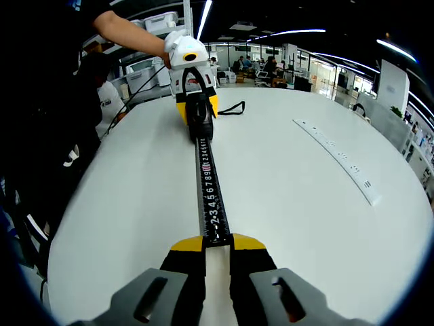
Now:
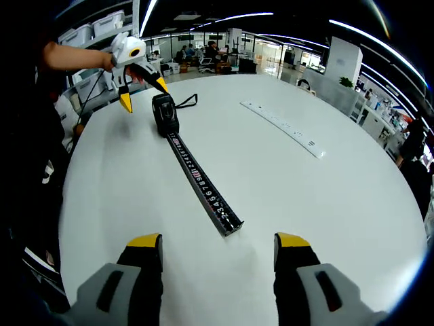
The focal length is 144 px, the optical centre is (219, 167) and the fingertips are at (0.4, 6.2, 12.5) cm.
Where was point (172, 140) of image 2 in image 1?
[200, 145]
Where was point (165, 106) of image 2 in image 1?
[197, 105]
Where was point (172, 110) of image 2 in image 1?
[206, 110]
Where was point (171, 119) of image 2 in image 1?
[203, 121]
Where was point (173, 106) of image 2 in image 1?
[210, 108]
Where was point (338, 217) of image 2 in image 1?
out of view
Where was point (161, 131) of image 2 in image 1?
[191, 134]
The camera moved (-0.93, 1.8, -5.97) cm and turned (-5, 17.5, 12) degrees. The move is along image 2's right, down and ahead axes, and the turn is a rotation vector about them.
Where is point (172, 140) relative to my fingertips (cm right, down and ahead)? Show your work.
In image 1: (200, 145)
Lens distortion: too large to triangulate
Depth by eye ~ 27.5 cm
Right of the camera ~ -9.4 cm
Down from the camera ~ -5.5 cm
From the fingertips = (right, down, depth) - fingertips = (-9.4, -5.5, 27.5) - (0.4, 6.2, 12.5) = (-9.8, -11.7, 15.0) cm
Between the fingers? no
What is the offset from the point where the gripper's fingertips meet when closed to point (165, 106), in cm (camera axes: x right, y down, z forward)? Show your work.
In image 1: (197, 105)
Lens distortion: too large to triangulate
Depth by eye ~ 26.0 cm
Right of the camera ~ -10.9 cm
Down from the camera ~ -12.3 cm
From the fingertips = (right, down, depth) - fingertips = (-10.9, -12.3, 26.0) - (0.4, 6.2, 12.5) = (-11.3, -18.5, 13.5) cm
Between the fingers? no
